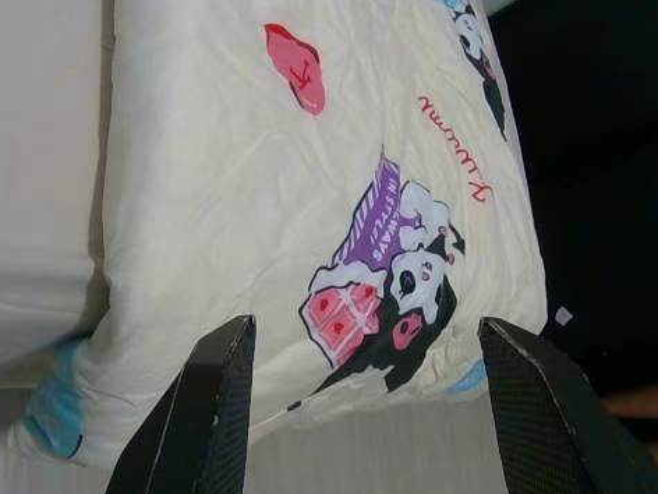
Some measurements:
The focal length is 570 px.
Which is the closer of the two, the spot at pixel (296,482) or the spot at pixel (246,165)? spot at pixel (246,165)
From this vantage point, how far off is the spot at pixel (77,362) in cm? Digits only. 30.9
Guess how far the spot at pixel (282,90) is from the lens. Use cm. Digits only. 39.9
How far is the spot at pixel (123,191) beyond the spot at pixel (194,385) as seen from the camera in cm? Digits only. 20.7
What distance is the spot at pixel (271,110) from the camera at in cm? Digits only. 38.4
